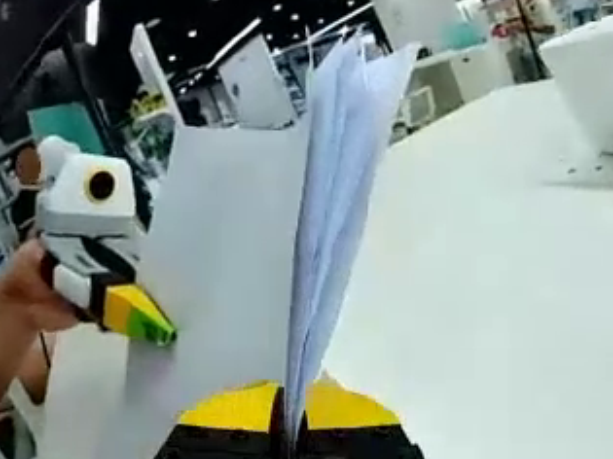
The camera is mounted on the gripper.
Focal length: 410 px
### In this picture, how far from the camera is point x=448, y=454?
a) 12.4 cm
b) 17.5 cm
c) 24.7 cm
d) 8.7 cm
b) 17.5 cm

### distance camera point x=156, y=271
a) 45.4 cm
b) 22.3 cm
b) 22.3 cm

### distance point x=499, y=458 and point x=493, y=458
0.3 cm.

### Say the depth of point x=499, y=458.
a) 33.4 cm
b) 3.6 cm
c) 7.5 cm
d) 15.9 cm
d) 15.9 cm

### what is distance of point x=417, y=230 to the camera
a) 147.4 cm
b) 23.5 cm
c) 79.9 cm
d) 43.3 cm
d) 43.3 cm

